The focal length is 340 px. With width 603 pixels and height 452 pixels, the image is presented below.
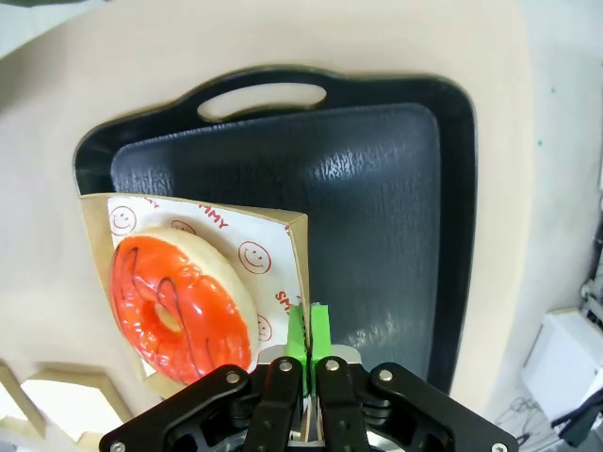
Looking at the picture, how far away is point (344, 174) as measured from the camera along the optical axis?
24.1 centimetres

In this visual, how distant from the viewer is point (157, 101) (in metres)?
0.215

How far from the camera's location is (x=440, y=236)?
26.2 centimetres

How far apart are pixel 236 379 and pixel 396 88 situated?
19.6 cm

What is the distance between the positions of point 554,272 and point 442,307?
4.968 ft

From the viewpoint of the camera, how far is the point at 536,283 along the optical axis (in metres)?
1.360

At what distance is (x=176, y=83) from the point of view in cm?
21.1

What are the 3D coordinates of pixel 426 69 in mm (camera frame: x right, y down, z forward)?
(87, -119, 217)

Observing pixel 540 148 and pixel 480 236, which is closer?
pixel 480 236

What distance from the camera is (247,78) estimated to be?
18.5 cm

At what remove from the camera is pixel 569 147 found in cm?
108.1

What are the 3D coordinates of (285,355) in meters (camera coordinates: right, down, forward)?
(-0.007, 0.041, 0.111)

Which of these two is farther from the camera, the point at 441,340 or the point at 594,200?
the point at 594,200

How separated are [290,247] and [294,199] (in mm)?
107

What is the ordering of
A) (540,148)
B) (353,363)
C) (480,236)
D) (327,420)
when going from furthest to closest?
1. (540,148)
2. (480,236)
3. (353,363)
4. (327,420)

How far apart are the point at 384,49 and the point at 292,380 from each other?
0.216m

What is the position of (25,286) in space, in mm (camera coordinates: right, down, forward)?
(-287, 54, 264)

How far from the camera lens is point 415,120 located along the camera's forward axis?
0.229m

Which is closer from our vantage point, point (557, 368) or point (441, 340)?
point (441, 340)

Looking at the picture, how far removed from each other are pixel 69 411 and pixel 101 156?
0.347m

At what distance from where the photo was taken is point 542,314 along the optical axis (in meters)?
1.450

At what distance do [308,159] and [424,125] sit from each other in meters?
0.089

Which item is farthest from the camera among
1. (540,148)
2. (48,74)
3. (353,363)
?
(540,148)
